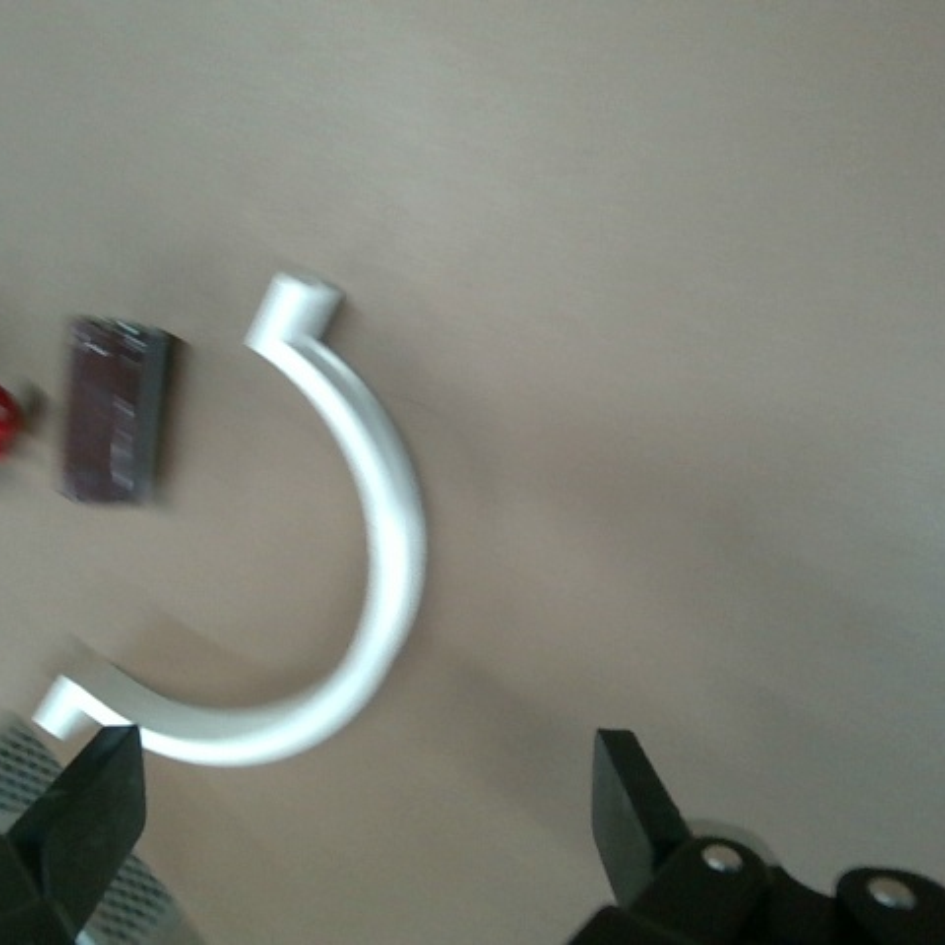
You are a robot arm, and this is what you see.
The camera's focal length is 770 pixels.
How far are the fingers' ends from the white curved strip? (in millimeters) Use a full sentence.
The white curved strip is located 165mm from the end effector's fingertips.
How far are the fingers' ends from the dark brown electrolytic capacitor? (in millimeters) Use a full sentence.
The dark brown electrolytic capacitor is located 163mm from the end effector's fingertips.
